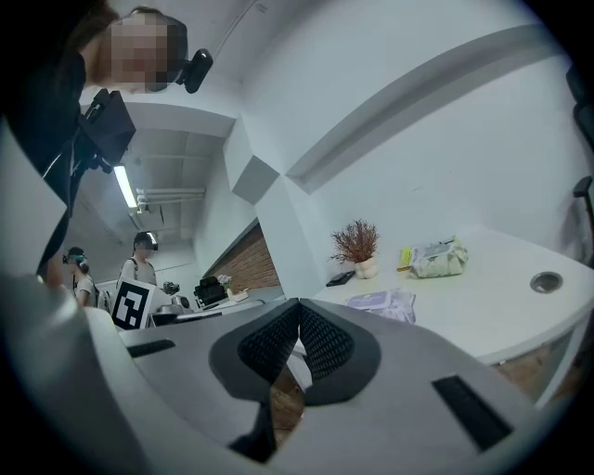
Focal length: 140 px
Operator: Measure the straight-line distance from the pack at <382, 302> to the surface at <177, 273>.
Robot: around 5.661 m
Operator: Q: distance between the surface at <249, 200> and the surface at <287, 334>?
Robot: around 1.139 m
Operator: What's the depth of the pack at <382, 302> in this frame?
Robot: around 0.226 m
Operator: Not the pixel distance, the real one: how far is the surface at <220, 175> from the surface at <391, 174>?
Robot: around 2.111 m
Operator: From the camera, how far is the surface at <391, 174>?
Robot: around 0.595 m
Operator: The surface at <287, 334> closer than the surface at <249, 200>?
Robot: yes
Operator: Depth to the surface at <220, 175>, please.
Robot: around 1.827 m
